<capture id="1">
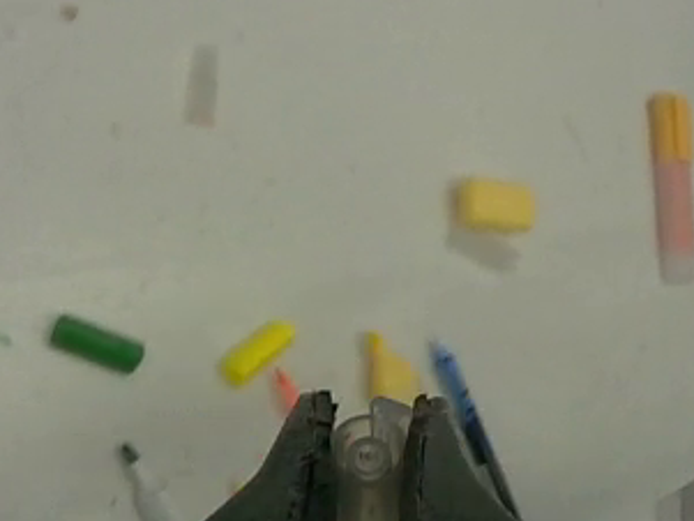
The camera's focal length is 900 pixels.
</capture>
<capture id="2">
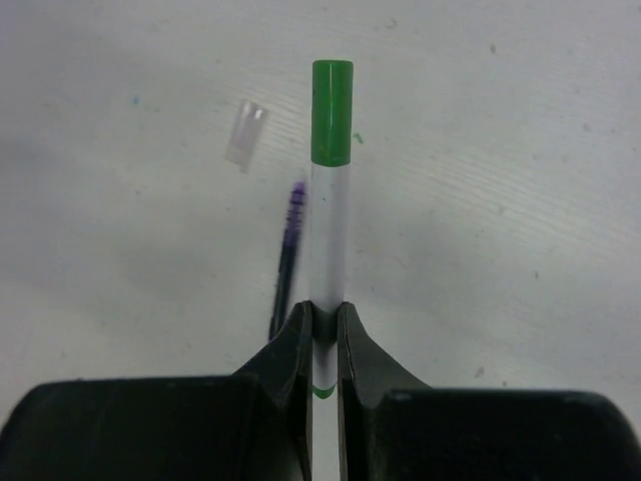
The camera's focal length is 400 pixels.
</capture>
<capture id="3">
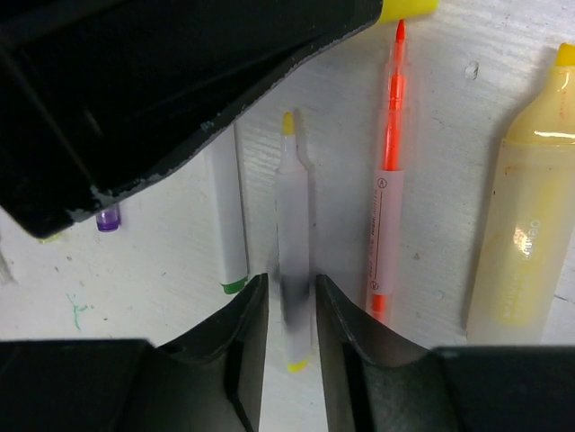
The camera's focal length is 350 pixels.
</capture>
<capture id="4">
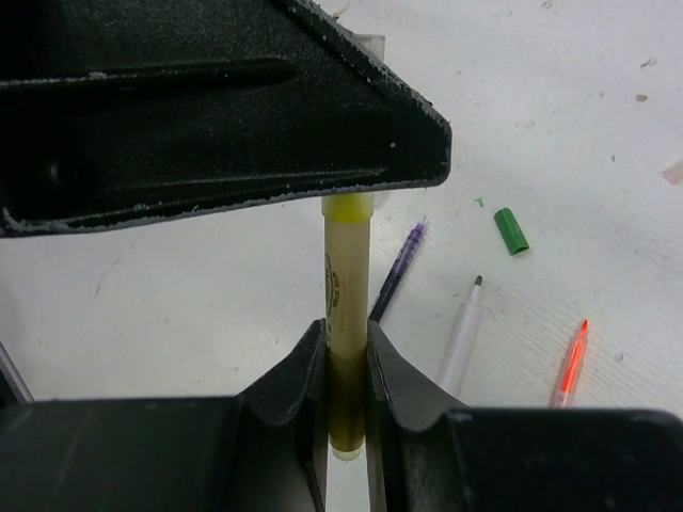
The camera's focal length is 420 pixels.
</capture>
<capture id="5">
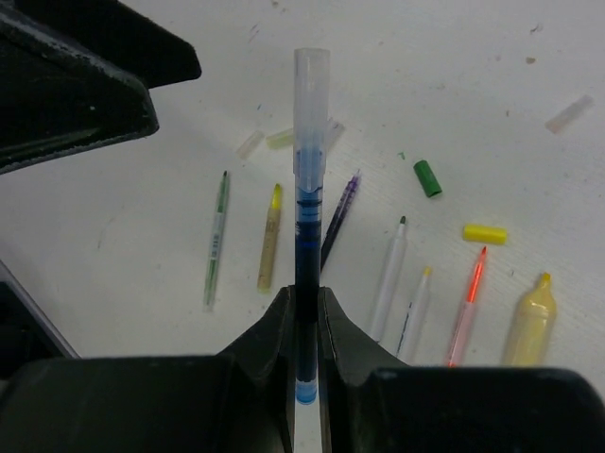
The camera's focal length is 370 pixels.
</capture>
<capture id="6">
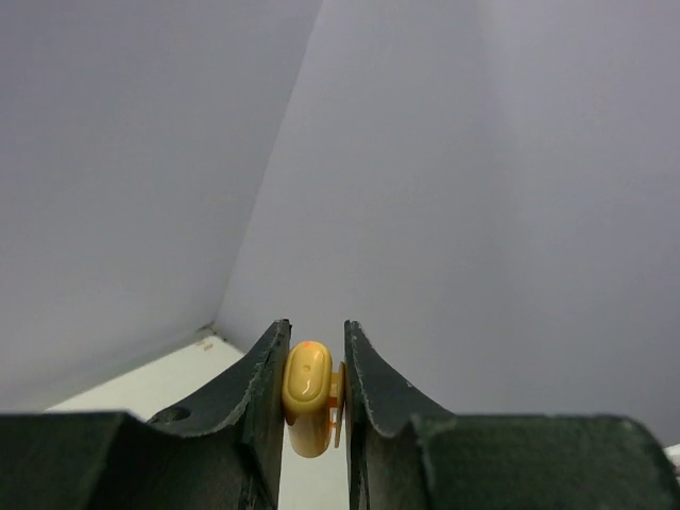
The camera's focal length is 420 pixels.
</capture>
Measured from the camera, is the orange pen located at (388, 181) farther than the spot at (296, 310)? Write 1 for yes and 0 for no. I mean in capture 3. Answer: 0
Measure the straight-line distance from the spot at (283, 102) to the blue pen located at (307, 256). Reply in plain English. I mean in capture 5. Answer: As the crow flies, the spot at (283, 102) to the blue pen located at (307, 256) is 282 mm.
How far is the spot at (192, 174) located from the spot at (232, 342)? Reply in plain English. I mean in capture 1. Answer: The actual distance between the spot at (192, 174) and the spot at (232, 342) is close to 69 mm.
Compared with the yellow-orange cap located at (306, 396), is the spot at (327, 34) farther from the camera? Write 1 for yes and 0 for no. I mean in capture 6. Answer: 1
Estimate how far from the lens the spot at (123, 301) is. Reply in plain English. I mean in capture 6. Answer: From where the picture was taken, the spot at (123, 301) is about 675 mm away.
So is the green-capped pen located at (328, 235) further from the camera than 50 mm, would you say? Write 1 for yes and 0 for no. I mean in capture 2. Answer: 1
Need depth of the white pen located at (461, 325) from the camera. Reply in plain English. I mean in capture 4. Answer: From the look of it, the white pen located at (461, 325) is 274 mm from the camera.
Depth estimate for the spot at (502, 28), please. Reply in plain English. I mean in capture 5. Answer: The depth at the spot at (502, 28) is 311 mm.
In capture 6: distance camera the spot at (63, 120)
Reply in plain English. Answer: The range from the camera to the spot at (63, 120) is 462 mm.
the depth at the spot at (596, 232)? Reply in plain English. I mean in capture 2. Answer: The depth at the spot at (596, 232) is 214 mm.
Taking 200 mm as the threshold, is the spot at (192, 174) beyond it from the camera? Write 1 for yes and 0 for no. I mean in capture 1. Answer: 1
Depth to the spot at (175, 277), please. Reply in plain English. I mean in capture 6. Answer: The z-distance from the camera to the spot at (175, 277) is 771 mm.
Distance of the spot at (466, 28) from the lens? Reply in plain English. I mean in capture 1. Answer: The spot at (466, 28) lies at roughly 466 mm from the camera.
